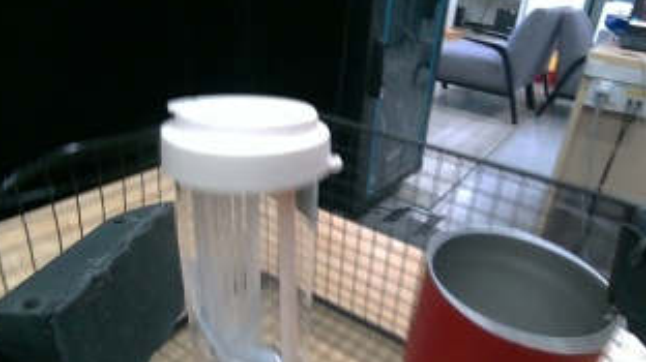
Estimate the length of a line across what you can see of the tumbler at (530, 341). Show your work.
Real size ≈ 7.7 cm
Opposite edges: (411, 328), (600, 349)
Apparent size = sqrt((600 - 411)^2 + (349 - 328)^2) = 190 px
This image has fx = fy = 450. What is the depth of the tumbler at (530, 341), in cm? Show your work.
Depth = focal length * real size / apparent size = 450 * 7.7 / 190 = 18.2 cm
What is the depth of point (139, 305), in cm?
7.3
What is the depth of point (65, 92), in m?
1.04
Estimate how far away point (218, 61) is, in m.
1.42
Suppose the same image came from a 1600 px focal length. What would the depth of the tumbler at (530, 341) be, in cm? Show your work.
Depth = focal length * real size / apparent size = 1600 * 7.7 / 190 = 64.8 cm
